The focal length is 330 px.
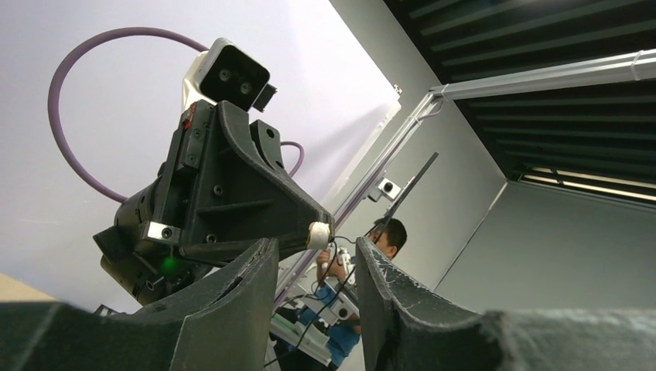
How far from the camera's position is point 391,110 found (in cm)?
100.9

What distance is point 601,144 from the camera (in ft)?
7.981

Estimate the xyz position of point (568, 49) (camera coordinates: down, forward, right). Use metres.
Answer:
(-0.817, 1.934, 1.384)

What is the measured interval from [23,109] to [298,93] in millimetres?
540

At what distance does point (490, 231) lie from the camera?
3332 millimetres

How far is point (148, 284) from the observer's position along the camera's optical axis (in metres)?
0.287

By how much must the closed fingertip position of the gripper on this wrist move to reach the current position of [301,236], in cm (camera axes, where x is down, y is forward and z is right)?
(-0.3, 0.7, -0.7)

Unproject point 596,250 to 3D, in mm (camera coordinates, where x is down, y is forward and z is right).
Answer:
(489, 2588, 2071)

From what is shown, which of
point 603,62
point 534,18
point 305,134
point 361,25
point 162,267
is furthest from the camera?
point 361,25

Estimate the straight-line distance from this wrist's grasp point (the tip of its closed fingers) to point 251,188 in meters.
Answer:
0.059

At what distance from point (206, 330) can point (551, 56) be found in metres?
2.563

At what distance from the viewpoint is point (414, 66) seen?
2.730m

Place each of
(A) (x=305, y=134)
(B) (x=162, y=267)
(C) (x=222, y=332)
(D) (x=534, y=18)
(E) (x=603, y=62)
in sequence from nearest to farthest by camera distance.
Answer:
(C) (x=222, y=332), (B) (x=162, y=267), (E) (x=603, y=62), (A) (x=305, y=134), (D) (x=534, y=18)

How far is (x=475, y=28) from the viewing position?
2.249m

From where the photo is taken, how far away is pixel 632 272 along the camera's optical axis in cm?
234.8

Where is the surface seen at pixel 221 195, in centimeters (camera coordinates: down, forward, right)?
(0.4, 19.7, -6.6)

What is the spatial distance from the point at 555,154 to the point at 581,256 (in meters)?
0.866

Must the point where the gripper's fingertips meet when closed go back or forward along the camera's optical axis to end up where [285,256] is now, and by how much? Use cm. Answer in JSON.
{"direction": "forward", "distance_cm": 2.6}

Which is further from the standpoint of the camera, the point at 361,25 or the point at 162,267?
the point at 361,25

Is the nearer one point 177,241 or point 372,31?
point 177,241

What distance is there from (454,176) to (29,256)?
3118 mm

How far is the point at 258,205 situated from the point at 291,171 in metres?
0.708

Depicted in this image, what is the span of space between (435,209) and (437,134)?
71.4 centimetres

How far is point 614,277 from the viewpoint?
2.393 meters

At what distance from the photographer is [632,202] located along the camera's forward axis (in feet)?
8.625

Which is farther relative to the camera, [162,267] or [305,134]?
[305,134]

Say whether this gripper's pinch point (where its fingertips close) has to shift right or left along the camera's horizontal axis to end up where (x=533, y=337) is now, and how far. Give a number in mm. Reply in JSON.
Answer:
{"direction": "right", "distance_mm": 27}
